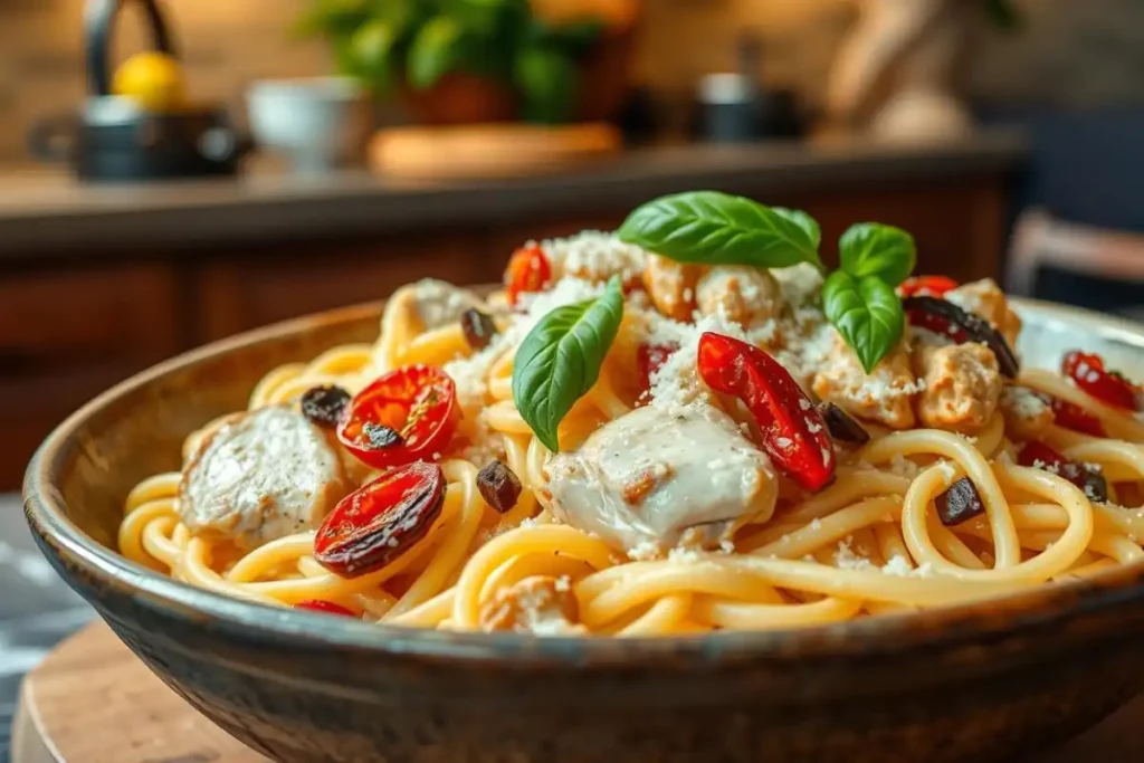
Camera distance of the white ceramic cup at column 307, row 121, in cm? around 178.8 centimetres
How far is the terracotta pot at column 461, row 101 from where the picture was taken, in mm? around 1882 millimetres
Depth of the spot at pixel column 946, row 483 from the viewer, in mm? around 846 millimetres
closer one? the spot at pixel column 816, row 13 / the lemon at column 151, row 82 the lemon at column 151, row 82
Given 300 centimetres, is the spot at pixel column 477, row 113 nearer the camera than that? yes
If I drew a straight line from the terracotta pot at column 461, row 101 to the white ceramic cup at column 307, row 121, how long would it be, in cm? around 16.3 centimetres
